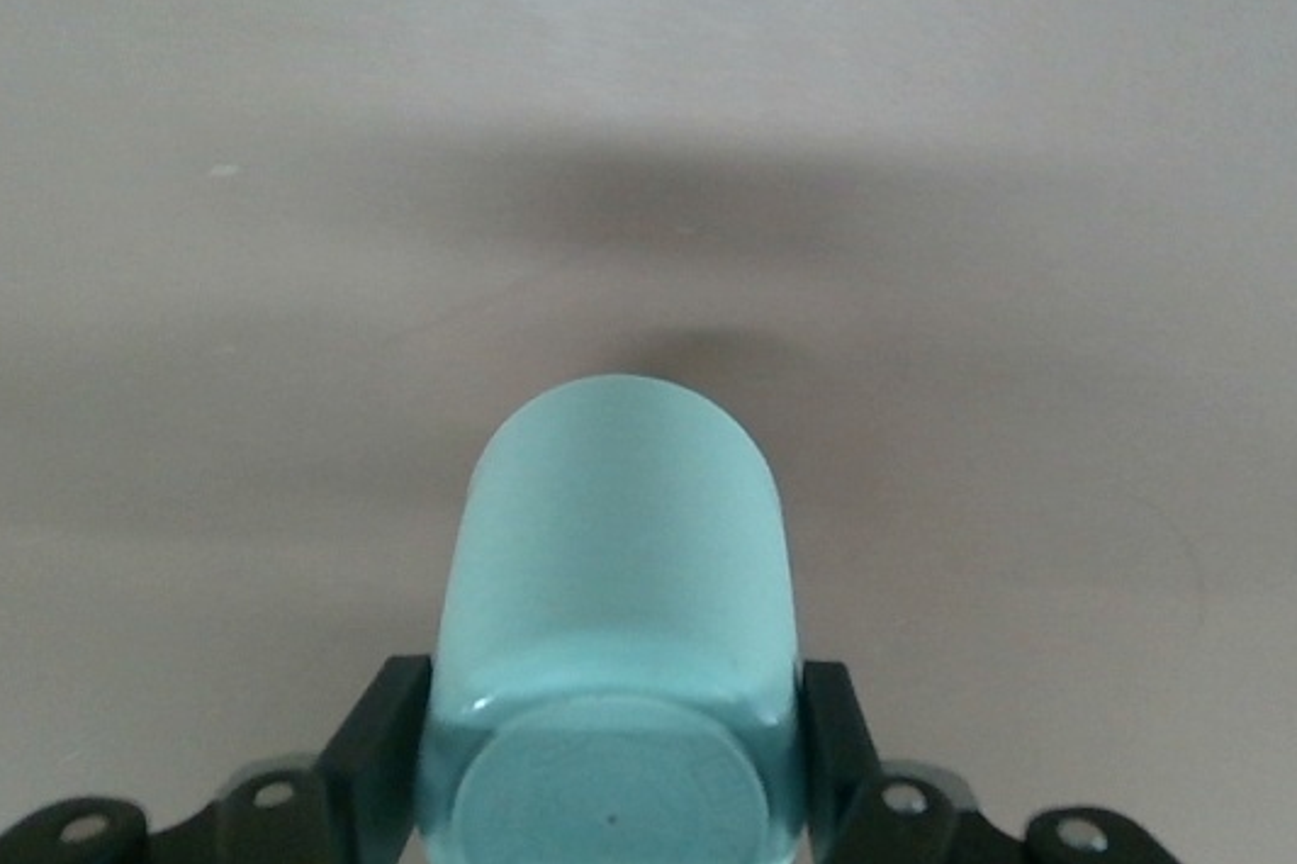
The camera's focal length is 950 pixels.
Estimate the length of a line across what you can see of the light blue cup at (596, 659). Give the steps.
True size: about 5.6 cm
Opposite edges: (436, 659), (796, 659)
Apparent size = 796 - 436 = 360 px
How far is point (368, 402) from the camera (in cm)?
30.5
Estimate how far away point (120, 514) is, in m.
0.315
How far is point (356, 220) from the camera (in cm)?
28.9
